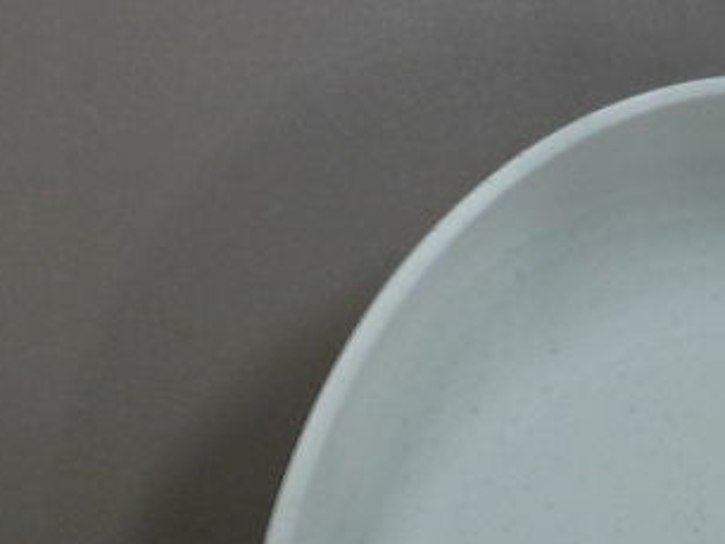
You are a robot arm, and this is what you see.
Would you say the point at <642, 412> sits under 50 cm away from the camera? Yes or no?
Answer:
Yes
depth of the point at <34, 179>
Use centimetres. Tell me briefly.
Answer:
16.3 cm, roughly.
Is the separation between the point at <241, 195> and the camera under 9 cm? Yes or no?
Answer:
No
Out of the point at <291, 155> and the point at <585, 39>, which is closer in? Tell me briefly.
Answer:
The point at <291, 155>, it seems.
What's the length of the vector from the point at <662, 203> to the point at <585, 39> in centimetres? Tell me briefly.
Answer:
Around 3.8 cm, point to point.
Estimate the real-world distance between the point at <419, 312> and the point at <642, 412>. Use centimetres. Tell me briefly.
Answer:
Roughly 4.9 cm.
